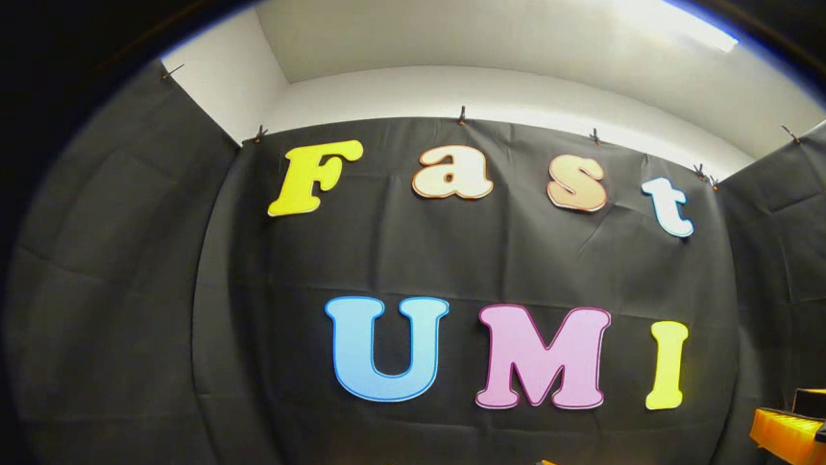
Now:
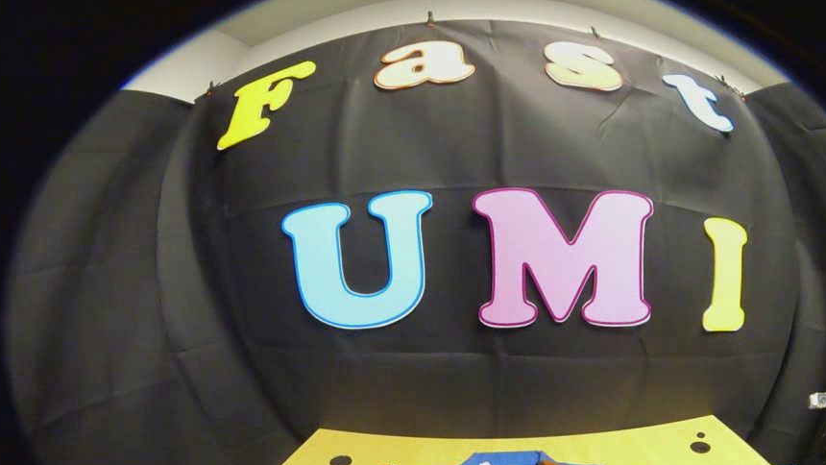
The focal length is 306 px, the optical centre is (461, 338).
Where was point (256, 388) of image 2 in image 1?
[270, 437]
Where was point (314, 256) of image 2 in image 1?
[351, 340]
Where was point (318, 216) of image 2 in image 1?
[358, 307]
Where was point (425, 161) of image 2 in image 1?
[446, 272]
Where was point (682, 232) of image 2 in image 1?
[632, 336]
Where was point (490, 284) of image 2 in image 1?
[486, 377]
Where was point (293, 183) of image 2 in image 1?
[338, 271]
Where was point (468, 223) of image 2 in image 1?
[474, 329]
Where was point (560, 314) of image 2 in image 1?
[536, 400]
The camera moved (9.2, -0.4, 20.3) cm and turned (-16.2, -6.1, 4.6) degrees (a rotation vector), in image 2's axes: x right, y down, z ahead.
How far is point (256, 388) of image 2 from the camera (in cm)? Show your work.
In image 1: (270, 437)
Lens distortion: too large to triangulate
Depth ≈ 75.1 cm
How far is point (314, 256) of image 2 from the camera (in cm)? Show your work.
In image 1: (351, 340)
Lens distortion: too large to triangulate
Depth ≈ 59.3 cm
